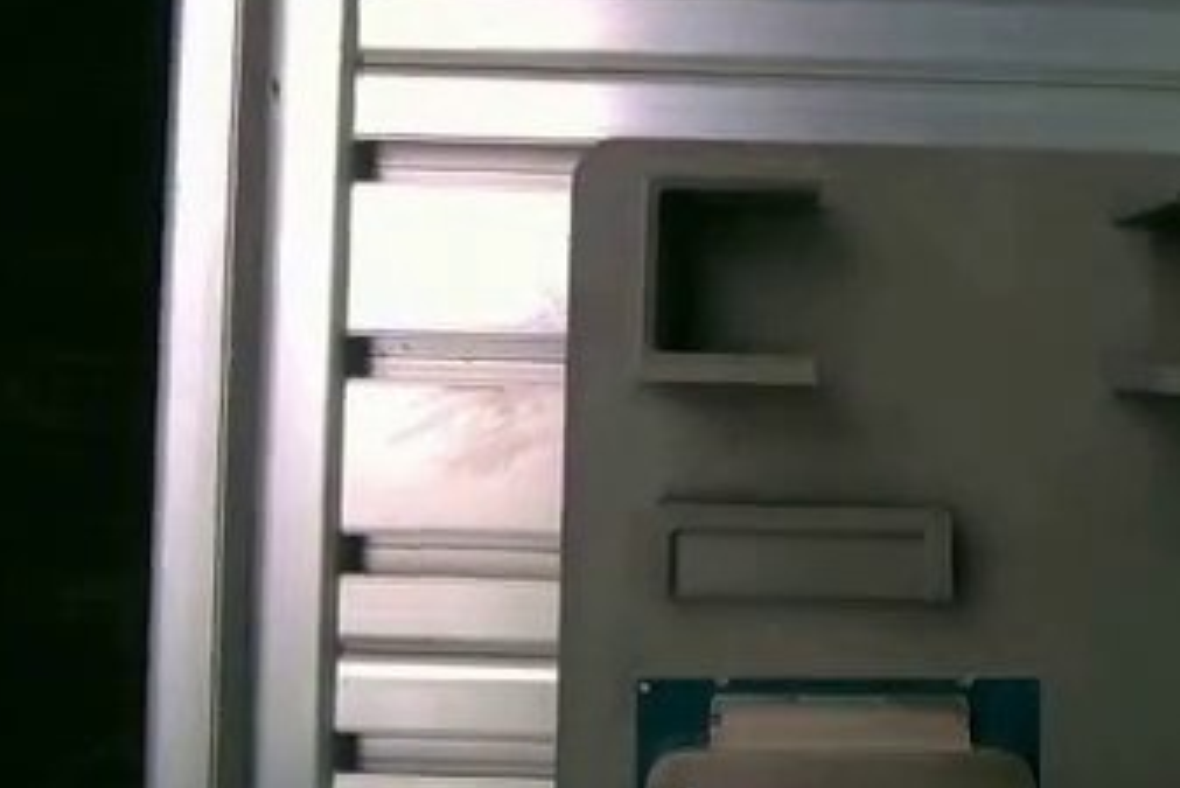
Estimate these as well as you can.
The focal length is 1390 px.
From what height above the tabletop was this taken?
280 millimetres
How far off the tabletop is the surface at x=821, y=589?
15 millimetres
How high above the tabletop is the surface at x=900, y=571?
15 millimetres
